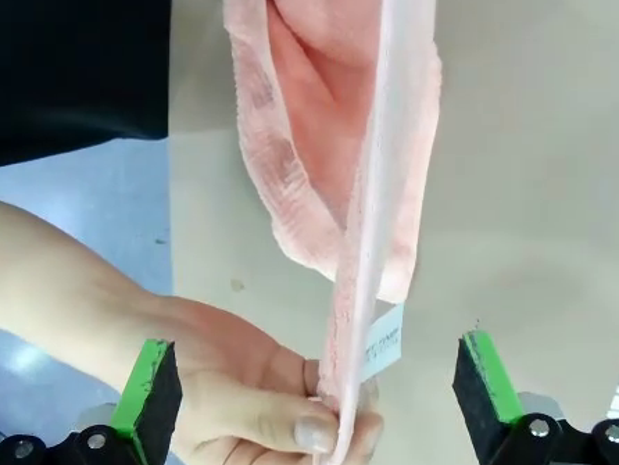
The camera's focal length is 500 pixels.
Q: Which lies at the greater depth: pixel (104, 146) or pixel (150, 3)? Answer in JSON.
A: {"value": "pixel (104, 146)"}
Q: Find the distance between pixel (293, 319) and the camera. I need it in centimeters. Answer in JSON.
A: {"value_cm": 63.4}
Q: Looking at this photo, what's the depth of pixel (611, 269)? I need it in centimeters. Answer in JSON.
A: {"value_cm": 48.0}
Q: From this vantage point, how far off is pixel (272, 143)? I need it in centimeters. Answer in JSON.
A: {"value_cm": 53.1}
